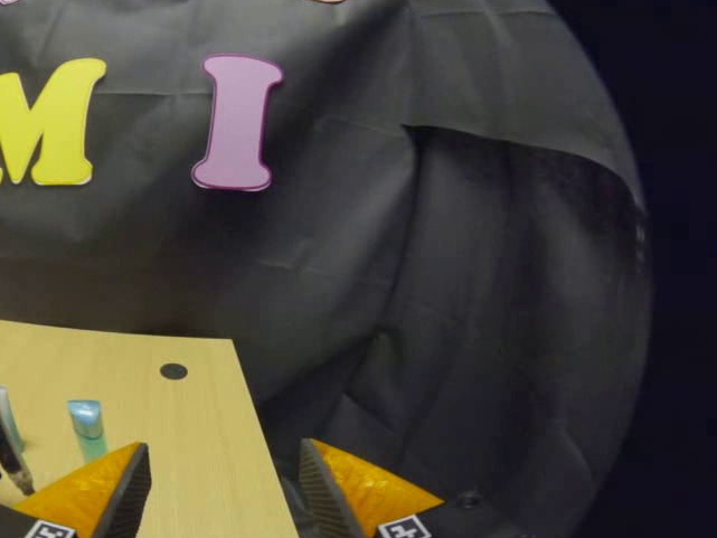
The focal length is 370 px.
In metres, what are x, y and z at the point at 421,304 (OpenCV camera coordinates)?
(0.151, 0.088, 0.863)

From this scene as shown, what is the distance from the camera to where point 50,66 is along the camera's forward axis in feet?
1.455

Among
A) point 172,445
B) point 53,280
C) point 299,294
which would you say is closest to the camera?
point 172,445

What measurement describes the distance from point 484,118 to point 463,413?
0.700 m

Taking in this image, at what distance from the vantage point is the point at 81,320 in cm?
61.4

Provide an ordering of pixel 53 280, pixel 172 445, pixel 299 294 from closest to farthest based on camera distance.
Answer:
pixel 172 445
pixel 53 280
pixel 299 294

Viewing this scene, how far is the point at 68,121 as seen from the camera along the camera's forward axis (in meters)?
0.503

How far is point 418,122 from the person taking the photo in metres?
0.836

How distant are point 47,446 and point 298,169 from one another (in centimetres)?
73.8

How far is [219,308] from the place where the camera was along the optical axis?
2.481 feet

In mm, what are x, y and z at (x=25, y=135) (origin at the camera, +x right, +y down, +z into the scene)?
(-606, -348, 462)

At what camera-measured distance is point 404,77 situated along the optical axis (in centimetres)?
82.8

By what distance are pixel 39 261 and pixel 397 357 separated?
0.864m

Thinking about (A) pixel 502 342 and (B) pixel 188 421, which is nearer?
(B) pixel 188 421

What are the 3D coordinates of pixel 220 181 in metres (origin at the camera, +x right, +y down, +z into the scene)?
(-0.259, -0.204, 0.679)

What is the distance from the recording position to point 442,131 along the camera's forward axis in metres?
0.825

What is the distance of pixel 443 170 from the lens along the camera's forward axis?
829mm

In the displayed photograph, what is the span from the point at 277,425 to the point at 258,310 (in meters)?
0.413

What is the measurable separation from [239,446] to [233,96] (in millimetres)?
725

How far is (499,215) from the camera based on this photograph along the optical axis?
72.5 centimetres

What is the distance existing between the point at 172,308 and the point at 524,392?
75.4 centimetres

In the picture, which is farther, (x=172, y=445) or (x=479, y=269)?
(x=479, y=269)

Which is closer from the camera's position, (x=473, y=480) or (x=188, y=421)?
(x=188, y=421)
